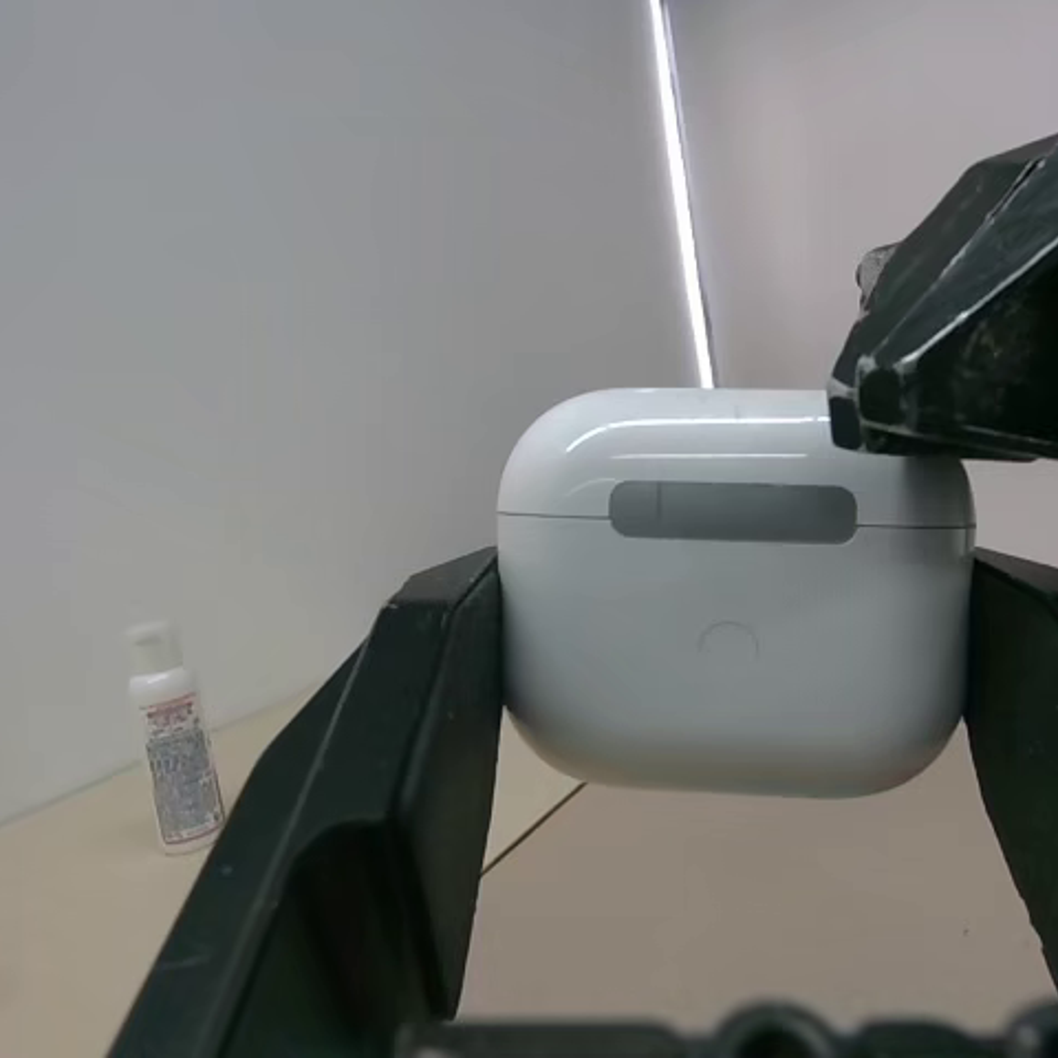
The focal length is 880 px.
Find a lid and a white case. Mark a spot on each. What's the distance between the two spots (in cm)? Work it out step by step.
Lid: pixel (609, 439), depth ≈ 8.8 cm
White case: pixel (737, 594), depth ≈ 8.7 cm
Gap across the image ≈ 2.0 cm
Depth gap = 8.8 - 8.7 = 0.1 cm
Straight-line distance = √(gap across the image² + depth gap²) = √(2.0² + 0.1²) = 2.0 cm
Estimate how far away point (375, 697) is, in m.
0.067
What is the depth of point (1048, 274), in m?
0.065
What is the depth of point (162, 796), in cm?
48.3
